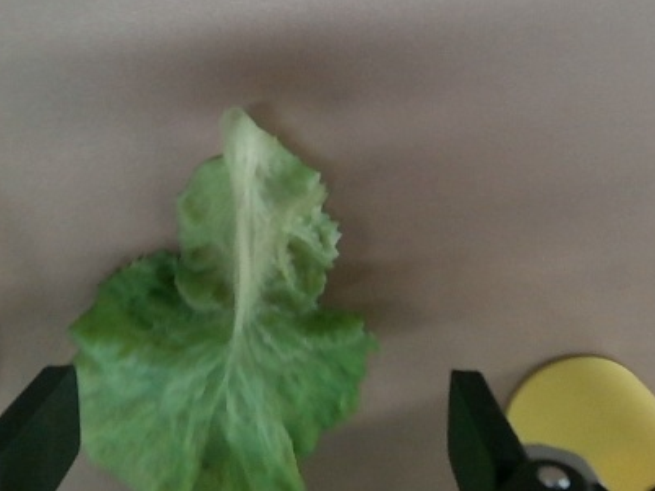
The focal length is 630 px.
What's the left-right separation from the fingertips to the leaf @ x=227, y=367?
=> Left: 2.1 cm
Tell me whether the jaws would still fall short of the leaf @ x=227, y=367 once pushed 13 cm along their axis. True or false?
=> False
